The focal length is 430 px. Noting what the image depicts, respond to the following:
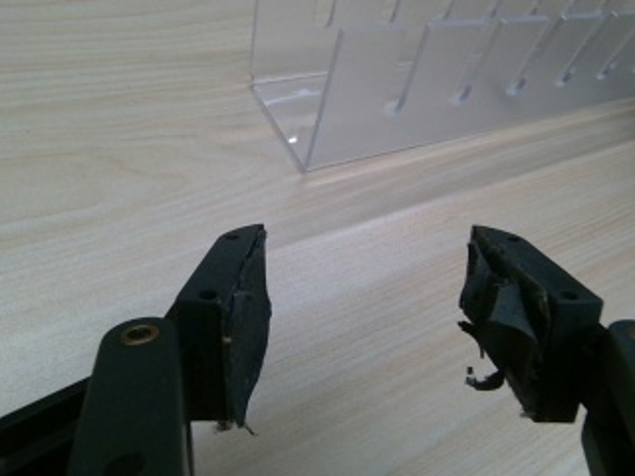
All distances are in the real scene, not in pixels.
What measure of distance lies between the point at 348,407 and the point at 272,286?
5.0 centimetres

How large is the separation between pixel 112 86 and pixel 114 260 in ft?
0.316

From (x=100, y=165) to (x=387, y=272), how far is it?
124 mm

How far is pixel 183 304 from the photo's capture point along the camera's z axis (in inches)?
2.85

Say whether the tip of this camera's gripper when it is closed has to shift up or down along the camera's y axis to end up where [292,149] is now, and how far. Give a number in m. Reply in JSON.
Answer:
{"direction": "up", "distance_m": 0.049}

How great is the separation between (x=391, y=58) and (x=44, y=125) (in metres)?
0.144

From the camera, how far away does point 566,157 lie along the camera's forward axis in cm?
24.6

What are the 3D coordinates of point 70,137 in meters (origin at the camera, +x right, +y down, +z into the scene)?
(-0.102, -0.042, 0.181)

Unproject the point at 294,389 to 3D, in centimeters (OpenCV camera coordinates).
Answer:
(-0.7, 4.9, 14.0)

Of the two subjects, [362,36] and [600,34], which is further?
[600,34]

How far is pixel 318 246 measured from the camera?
0.174 m

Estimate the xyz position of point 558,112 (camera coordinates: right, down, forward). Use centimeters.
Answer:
(15.0, -7.8, 26.2)

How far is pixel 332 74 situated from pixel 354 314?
8.7 centimetres

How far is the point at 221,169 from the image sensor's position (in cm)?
18.7

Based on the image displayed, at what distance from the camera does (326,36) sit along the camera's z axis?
8.50 inches

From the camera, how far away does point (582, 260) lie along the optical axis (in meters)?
0.201

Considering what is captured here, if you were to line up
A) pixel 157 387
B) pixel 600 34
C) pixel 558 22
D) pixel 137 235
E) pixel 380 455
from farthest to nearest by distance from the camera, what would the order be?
pixel 600 34 → pixel 558 22 → pixel 137 235 → pixel 380 455 → pixel 157 387

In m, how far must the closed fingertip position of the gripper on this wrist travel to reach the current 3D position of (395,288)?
0.061

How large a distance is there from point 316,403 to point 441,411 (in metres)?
0.043

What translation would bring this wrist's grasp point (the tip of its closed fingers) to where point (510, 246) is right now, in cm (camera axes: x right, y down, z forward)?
(2.8, -0.6, -2.2)

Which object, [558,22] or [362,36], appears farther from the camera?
[558,22]

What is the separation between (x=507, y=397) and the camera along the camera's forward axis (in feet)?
0.500

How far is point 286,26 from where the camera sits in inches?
7.98

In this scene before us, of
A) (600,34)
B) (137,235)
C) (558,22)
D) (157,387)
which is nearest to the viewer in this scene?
(157,387)

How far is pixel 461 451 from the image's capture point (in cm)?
13.9

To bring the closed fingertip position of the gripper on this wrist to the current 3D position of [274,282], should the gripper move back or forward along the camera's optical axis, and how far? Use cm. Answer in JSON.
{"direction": "forward", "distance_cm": 4.8}
